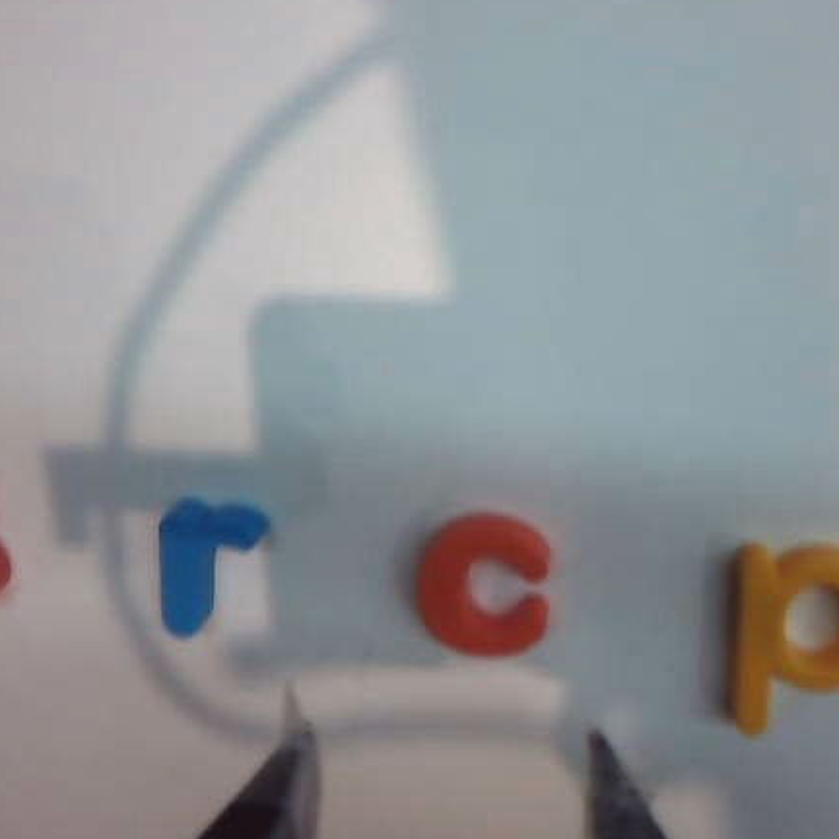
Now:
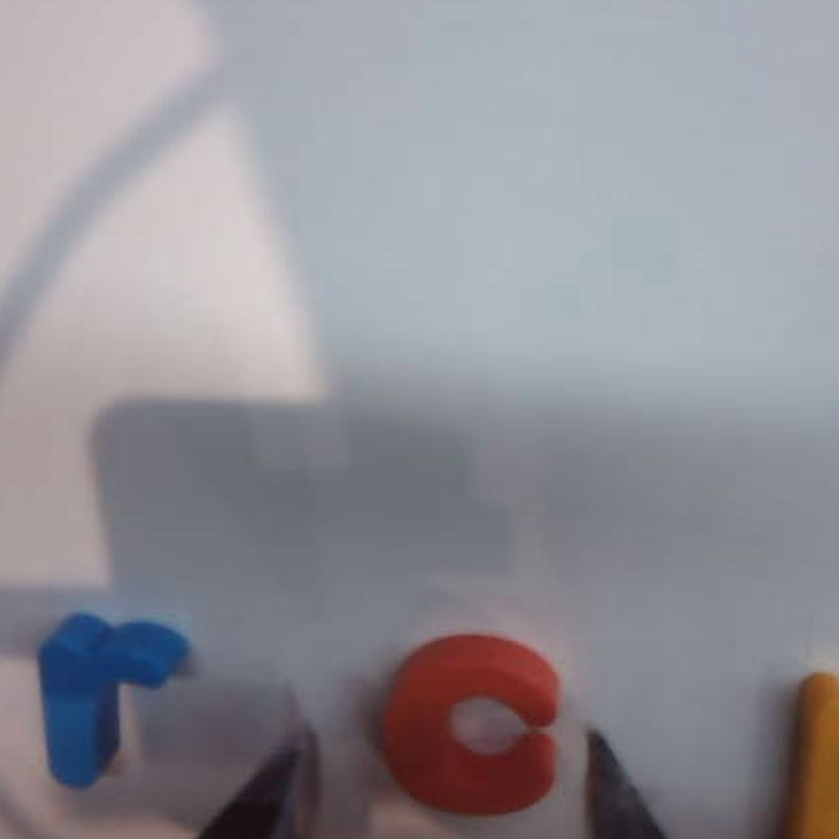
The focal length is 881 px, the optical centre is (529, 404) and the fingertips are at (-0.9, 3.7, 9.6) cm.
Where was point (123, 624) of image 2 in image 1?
[221, 507]
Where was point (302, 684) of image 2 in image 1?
[361, 551]
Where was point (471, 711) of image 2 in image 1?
[484, 574]
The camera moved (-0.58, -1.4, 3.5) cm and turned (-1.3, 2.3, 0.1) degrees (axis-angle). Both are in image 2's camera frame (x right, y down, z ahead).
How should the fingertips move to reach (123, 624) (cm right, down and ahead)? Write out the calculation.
Same point in image 1: (221, 507)
Lens distortion: small
Without the rotation = (221, 507) rotated by (1.3, -2.3, -0.1) degrees = (182, 489)
Shift in y = 489 - 624 = -135 px
Pixels from centre = 489 - 404 = 85 px
Depth = (focal length * move down - pixels from centre * move ahead) / shift = (881 * (-1.4) - 85 * 3.5) / (-135) = (-1233.4 - 297.5) / (-135) = -1530.9 / (-135) = 11.3 cm
Right of the camera = (x - centre x) * depth / focal length = (123 - 529) * 11.3 / 881 = -5.2 cm
Down from the camera = (y - centre y) * depth / focal length = (624 - 404) * 11.3 / 881 = 2.8 cm
Offset = (right, down, depth) - fingertips = (-5.2, 2.8, 11.3) - (-0.9, 3.7, 9.6) = (-4.3, -0.9, 1.7) cm
Is that point where the fingertips would close? no
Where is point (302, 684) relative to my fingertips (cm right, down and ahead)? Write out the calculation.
Same point in image 1: (361, 551)
Lens distortion: small
Without the rotation = (361, 551) rotated by (1.3, -2.3, -0.1) degrees = (325, 532)
Shift in y = 532 - 684 = -152 px
Pixels from centre = 532 - 404 = 128 px
Depth = (focal length * move down - pixels from centre * move ahead) / shift = (881 * (-1.4) - 128 * 3.5) / (-152) = (-1233.4 - 448) / (-152) = -1681.4 / (-152) = 11.1 cm
Right of the camera = (x - centre x) * depth / focal length = (302 - 529) * 11.1 / 881 = -2.9 cm
Down from the camera = (y - centre y) * depth / focal length = (684 - 404) * 11.1 / 881 = 3.5 cm
Offset = (right, down, depth) - fingertips = (-2.9, 3.5, 11.1) - (-0.9, 3.7, 9.6) = (-2.0, -0.2, 1.5) cm
Is that point where the fingertips would close? maybe
